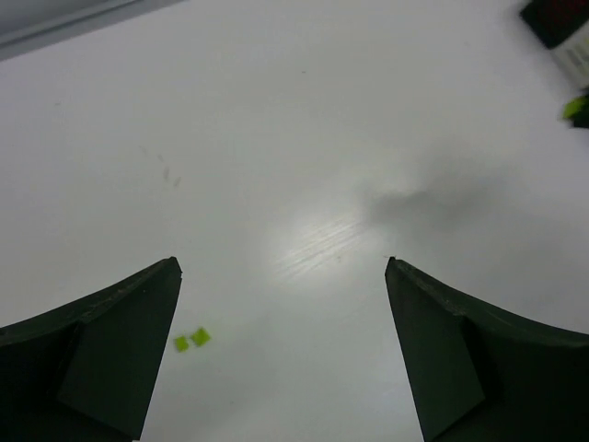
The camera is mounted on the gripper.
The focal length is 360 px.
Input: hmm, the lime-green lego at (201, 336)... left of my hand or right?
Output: left
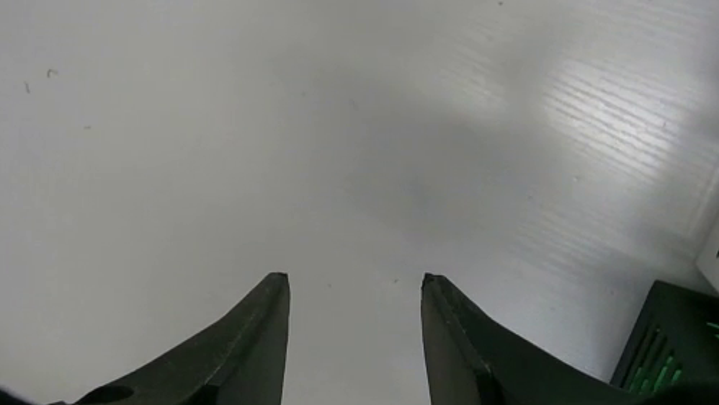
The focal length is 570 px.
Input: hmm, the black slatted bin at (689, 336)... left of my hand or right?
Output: right
